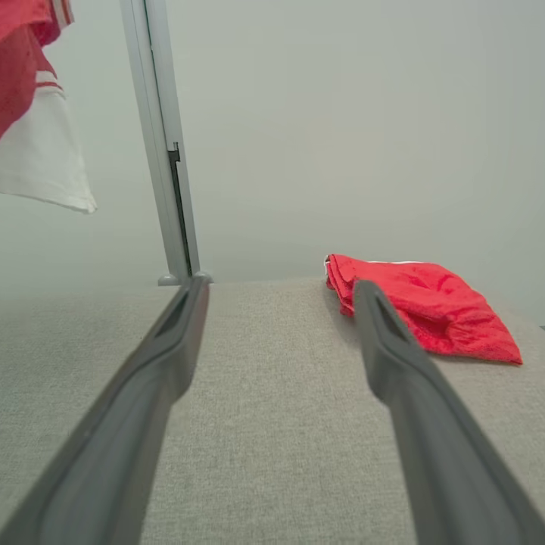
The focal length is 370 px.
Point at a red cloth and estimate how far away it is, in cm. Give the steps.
Pixel: (453, 322)
Opposite edges: (328, 262), (514, 343)
Apparent size = sqrt((514 - 328)^2 + (343 - 262)^2) = 203 px
True size ≈ 18.8 cm
Distance = focal length * true size / apparent size = 370 * 18.8 / 203 = 34.3 cm
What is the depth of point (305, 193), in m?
0.692
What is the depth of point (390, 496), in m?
0.212
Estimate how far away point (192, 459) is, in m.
0.233
